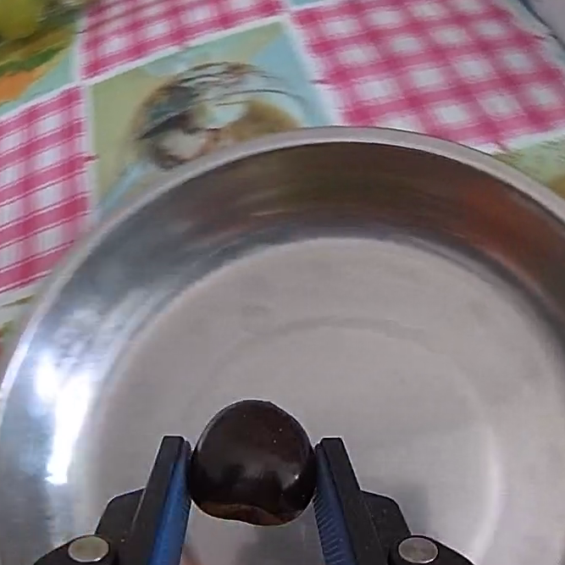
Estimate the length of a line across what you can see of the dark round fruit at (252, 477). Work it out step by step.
Physical span ≈ 2.8 cm
Endpoints: (244, 522), (266, 402)
Span in pixels = √((266 - 244)² + (522 - 402)²) = 122 px
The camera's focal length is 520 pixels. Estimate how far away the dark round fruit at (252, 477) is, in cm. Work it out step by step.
Depth = focal length · physical span / span in pixels = 520 · 2.8 / 122 = 11.9 cm
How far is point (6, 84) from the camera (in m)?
0.29
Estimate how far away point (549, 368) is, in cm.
15.8
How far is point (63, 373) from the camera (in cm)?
18.5
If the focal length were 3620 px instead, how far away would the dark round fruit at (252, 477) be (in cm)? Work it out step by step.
Depth = focal length · physical span / span in pixels = 3620 · 2.8 / 122 = 83.1 cm
